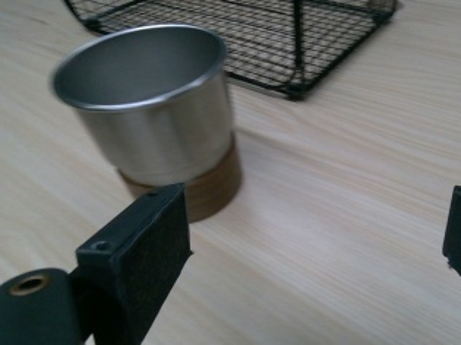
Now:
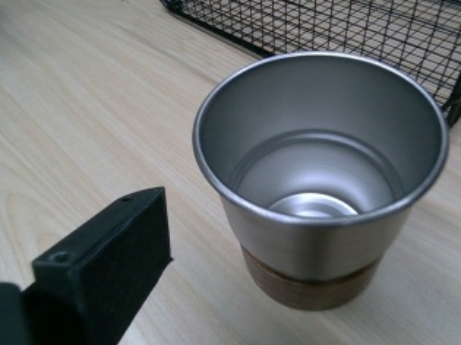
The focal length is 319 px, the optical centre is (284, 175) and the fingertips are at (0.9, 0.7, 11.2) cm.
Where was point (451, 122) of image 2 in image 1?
[305, 86]
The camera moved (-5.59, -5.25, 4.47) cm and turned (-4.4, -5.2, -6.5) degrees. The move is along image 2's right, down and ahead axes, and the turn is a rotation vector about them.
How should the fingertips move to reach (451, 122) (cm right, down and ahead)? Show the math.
In image 1: (305, 86)
Lens distortion: small
Without the rotation = (305, 86) rotated by (4.4, 5.2, 6.5) degrees = (347, 63)
Disparity in x = 347 - 451 = -104 px
Pixels from centre = 347 - 284 = 63 px
Depth = (focal length * move right - pixels from centre * move ahead) / disparity = (319 * (-5.59) - 63 * 4.47) / (-104) = (-1783.21 - 281.61) / (-104) = -2064.82 / (-104) = 19.9 cm
Right of the camera = (x - centre x) * depth / focal length = (451 - 284) * 19.9 / 319 = 10.4 cm
Down from the camera = (y - centre y) * depth / focal length = (122 - 175) * 19.9 / 319 = -3.3 cm
Offset = (right, down, depth) - fingertips = (10.4, -3.3, 19.9) - (0.9, 0.7, 11.2) = (9.5, -4.0, 8.7) cm
Between the fingers? no
